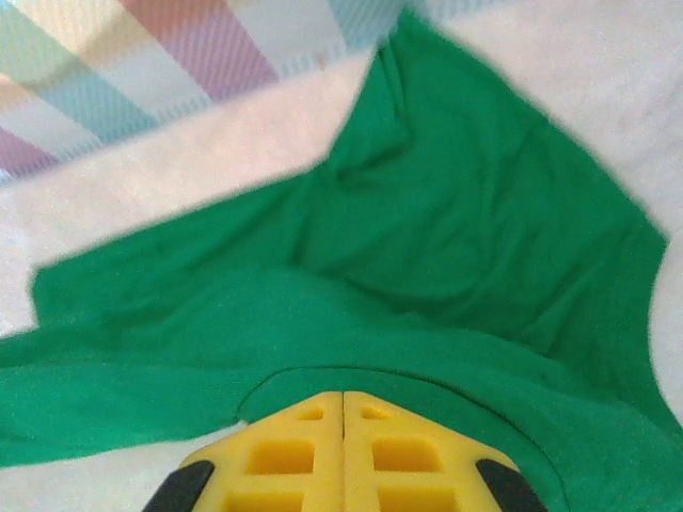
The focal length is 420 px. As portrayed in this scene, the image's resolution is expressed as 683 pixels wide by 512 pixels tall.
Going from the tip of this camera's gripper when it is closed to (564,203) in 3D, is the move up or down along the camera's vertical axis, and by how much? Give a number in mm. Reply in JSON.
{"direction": "up", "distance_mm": 75}

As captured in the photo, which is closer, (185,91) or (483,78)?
(483,78)

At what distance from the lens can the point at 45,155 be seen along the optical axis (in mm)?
572

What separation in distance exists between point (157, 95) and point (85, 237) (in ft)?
0.61

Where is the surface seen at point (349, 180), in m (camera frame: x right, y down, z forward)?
(0.012, -0.069, 0.377)

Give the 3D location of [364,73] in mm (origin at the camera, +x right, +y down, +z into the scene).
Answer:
(28, -182, 412)

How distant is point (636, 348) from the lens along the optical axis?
0.27 metres

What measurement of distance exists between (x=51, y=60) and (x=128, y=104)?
0.08m

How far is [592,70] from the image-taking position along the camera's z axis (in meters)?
0.33

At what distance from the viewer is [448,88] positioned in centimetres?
36.9

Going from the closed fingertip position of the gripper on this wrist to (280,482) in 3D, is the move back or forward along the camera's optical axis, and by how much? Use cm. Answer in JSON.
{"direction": "back", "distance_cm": 3.4}

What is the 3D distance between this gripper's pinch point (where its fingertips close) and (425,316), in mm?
237

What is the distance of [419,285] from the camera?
0.33 metres

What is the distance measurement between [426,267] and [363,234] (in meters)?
0.06

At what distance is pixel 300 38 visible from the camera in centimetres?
43.1

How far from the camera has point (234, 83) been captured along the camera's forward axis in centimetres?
48.1

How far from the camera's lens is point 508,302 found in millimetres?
302

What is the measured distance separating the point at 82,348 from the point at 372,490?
428 mm

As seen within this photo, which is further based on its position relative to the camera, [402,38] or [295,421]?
[402,38]

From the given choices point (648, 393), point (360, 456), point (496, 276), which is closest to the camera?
point (360, 456)

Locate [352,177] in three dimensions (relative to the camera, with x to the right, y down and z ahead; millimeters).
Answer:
(15, -72, 377)

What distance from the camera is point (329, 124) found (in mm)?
409

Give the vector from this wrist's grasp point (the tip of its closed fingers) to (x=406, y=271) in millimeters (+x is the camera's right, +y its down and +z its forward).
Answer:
(54, -24, 244)

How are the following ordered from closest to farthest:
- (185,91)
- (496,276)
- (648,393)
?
1. (648,393)
2. (496,276)
3. (185,91)

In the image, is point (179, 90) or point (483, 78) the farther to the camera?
point (179, 90)

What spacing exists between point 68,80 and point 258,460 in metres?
0.53

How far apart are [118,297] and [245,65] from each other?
0.28 m
